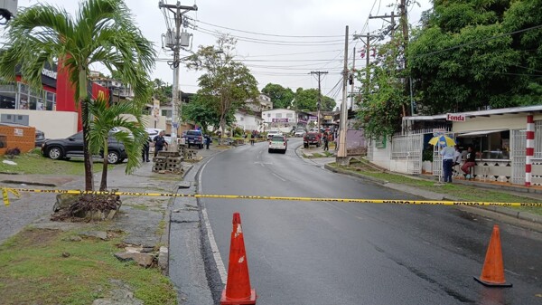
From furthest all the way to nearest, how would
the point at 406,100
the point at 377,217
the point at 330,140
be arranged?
the point at 330,140 → the point at 406,100 → the point at 377,217

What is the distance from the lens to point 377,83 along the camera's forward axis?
85.5 feet

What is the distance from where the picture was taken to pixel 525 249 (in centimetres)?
801

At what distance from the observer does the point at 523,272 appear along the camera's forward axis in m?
6.46

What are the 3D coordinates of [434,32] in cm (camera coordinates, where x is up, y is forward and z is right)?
(549, 2078, 749)

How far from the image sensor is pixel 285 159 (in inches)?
1384

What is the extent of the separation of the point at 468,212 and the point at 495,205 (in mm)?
737

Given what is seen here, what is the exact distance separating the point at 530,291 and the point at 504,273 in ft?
2.62

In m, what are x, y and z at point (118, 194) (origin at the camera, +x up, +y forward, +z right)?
(-0.81, 8.81, -2.95)

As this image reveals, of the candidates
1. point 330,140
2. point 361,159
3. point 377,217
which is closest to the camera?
point 377,217

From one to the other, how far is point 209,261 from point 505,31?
17.3 metres

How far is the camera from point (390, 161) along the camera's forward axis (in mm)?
25625

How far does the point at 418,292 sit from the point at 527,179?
1320 centimetres

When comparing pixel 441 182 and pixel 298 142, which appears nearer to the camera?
pixel 441 182

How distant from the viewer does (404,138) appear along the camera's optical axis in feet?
78.5

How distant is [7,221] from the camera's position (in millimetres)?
8359

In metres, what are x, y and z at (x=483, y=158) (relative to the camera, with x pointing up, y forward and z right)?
(-0.27, 19.38, 9.06)

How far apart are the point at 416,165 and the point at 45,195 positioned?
55.9 feet

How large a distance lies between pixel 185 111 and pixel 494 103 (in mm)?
48422

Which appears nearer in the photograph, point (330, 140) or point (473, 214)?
point (473, 214)

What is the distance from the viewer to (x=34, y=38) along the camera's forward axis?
802cm

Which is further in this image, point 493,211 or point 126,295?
point 493,211

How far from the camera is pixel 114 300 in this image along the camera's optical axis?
4.61 meters
